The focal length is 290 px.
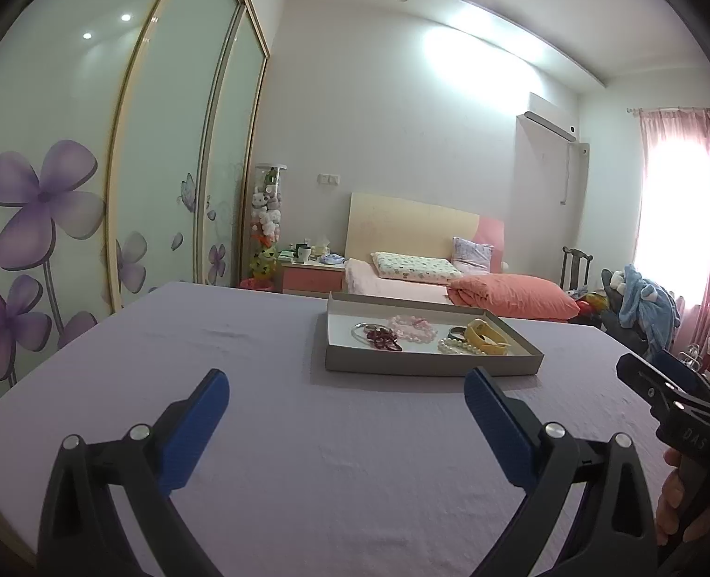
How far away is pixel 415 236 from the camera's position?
7.755 ft

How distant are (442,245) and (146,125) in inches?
89.99

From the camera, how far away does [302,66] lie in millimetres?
1914

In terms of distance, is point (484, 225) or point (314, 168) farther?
point (484, 225)

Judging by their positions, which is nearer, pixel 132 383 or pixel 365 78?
pixel 132 383

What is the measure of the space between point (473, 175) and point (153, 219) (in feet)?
8.183

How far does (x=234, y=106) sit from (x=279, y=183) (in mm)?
741

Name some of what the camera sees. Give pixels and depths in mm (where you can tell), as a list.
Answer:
- shallow grey tray (432, 363): 339 mm
- pink bead bracelet (411, 326)
- white pearl strand (458, 346)
- yellow band (486, 340)

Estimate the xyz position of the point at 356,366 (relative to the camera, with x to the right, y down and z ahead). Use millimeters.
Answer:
(2, 93, 333)

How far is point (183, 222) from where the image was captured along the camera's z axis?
123.2 cm

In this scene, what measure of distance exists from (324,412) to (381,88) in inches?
102.12

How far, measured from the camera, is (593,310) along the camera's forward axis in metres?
1.829

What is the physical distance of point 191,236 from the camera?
135.0 centimetres

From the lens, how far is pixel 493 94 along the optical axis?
2.115m

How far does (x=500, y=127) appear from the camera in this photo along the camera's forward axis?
2.221 m

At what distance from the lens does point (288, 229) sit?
2.307 meters

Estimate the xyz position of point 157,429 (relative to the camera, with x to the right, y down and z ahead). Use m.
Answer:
(-0.058, 0.041, 0.062)

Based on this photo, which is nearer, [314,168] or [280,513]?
[280,513]
